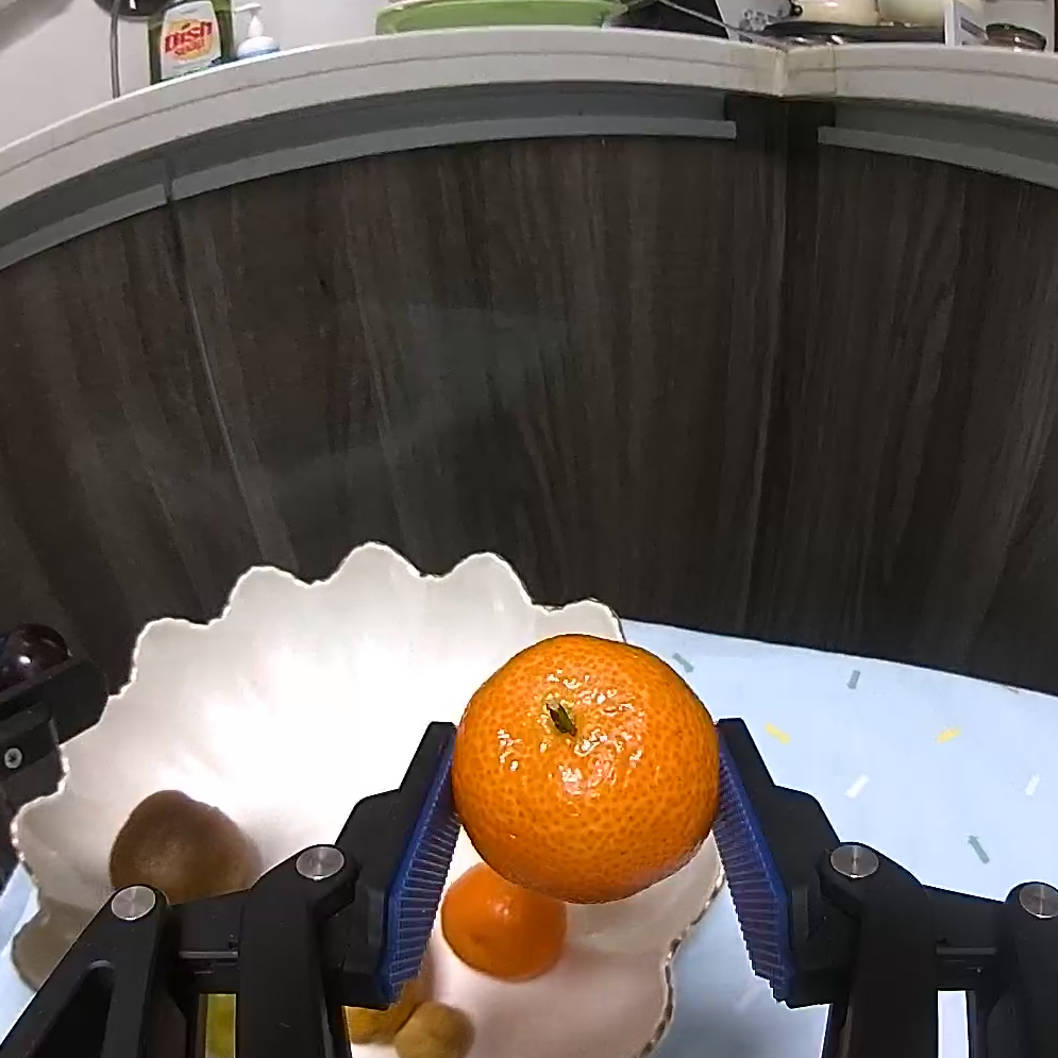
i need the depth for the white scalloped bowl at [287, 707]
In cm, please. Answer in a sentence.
Its depth is about 30.2 cm.
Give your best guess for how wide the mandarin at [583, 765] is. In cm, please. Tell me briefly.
Maybe 4.1 cm.
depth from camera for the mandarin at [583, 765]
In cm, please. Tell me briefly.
Roughly 9.0 cm from the viewpoint.
